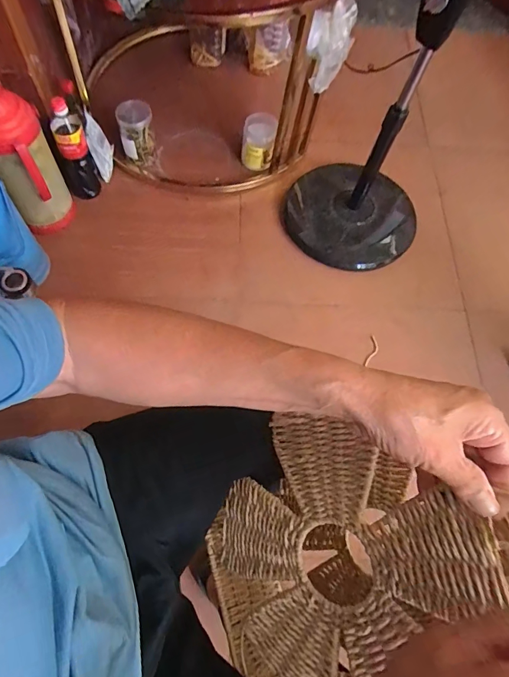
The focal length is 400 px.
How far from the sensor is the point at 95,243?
3.527 feet

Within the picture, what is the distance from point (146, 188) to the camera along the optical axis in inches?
45.18

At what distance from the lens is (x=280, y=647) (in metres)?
0.397

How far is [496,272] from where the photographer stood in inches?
46.29

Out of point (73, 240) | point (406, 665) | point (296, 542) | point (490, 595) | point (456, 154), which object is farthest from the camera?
point (456, 154)

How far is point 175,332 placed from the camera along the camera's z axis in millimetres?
307

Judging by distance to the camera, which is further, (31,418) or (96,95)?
(96,95)

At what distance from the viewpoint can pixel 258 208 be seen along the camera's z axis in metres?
1.197

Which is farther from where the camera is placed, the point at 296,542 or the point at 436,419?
the point at 296,542

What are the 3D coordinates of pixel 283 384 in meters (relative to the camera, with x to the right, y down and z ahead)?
(0.020, 0.036, 0.301)

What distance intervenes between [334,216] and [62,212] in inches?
28.49

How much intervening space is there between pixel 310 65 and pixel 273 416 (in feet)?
2.958

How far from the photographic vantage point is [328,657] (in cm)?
36.7

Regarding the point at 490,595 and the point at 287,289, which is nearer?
the point at 490,595

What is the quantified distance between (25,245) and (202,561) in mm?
759

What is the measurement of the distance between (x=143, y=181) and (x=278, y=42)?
692 millimetres

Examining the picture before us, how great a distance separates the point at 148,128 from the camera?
1104mm

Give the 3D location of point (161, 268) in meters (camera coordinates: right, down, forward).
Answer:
(-0.262, -0.192, 1.096)

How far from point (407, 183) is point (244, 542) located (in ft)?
3.707

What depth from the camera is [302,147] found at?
125.3 cm

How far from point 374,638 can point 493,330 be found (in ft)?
3.040

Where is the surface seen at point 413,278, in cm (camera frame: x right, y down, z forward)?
(41.3, -15.5, 111.5)

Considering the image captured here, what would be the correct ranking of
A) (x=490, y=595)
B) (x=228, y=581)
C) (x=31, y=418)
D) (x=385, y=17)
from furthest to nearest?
(x=385, y=17)
(x=31, y=418)
(x=228, y=581)
(x=490, y=595)
